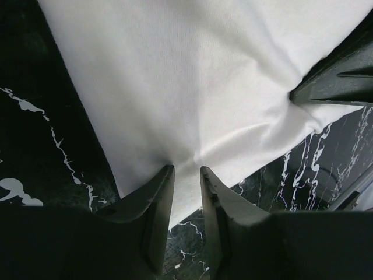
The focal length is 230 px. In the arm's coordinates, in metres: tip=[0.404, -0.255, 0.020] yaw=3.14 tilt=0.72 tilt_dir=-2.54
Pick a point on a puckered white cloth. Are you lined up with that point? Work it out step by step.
Puckered white cloth: pixel (198, 87)
Where the gripper would land if lowered straight down: (179, 167)
Offset right in the image: about 0.015 m
Offset up in the image: about 0.052 m
Image right, in the arm's axes = (cos(yaw), sin(yaw)) = (cos(3.14), sin(3.14)) = (-1.000, 0.002)
Image up, in the arm's axes = (-sin(yaw), cos(yaw)) = (-0.002, -1.000)
Move = offset right * image right + offset up * image up = 0.015 * (-1.000, 0.002) + 0.052 * (-0.002, -1.000) = (-0.015, -0.052) m
Target = tip + move = (0.404, -0.255) + (-0.015, -0.052) = (0.389, -0.307) m
Distance to move = sqrt((-0.015)^2 + (-0.052)^2) = 0.054 m
Lined up (within 0.02 m)? 0.054 >= 0.02, so no
